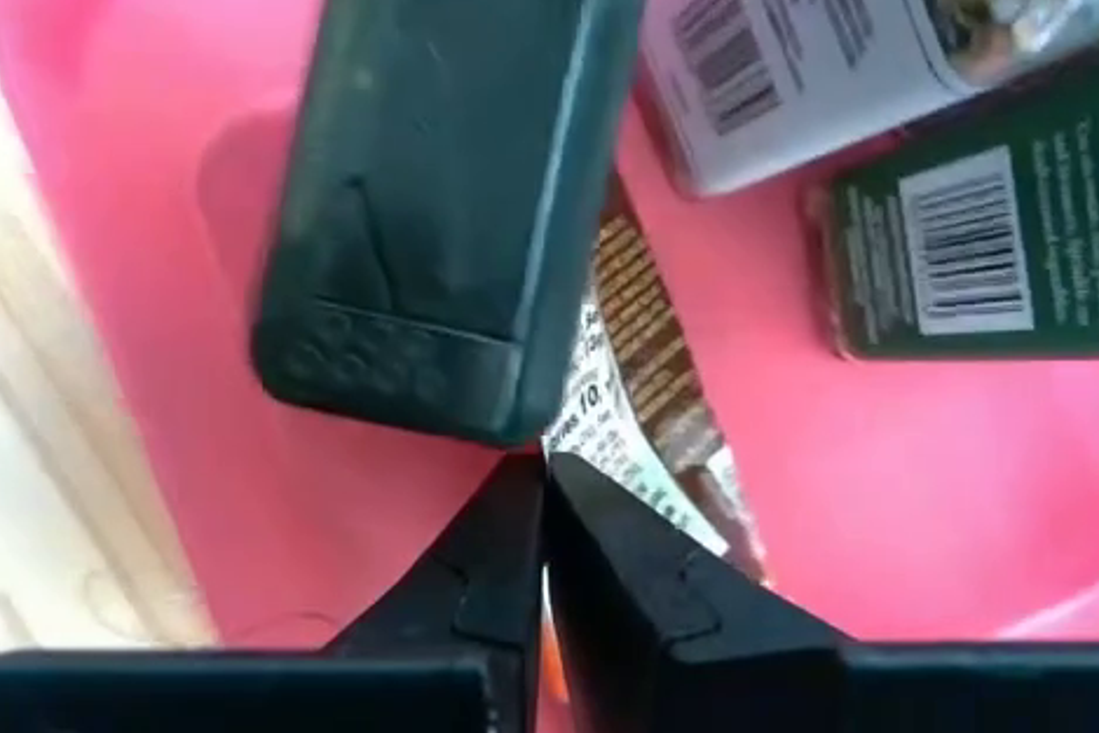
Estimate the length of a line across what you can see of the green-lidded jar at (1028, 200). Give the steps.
Actual size ≈ 4.0 cm
Edges: (1027, 90), (1031, 357)
Size in pixels = sqrt((1031 - 1027)^2 + (357 - 90)^2) = 267 px
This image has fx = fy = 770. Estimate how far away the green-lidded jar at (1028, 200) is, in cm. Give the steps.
Depth = focal length * actual size / size in pixels = 770 * 4.0 / 267 = 11.5 cm
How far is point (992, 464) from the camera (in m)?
0.183
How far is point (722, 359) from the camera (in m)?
0.167
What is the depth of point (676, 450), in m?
0.126
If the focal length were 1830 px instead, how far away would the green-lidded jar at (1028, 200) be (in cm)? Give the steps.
Depth = focal length * actual size / size in pixels = 1830 * 4.0 / 267 = 27.4 cm
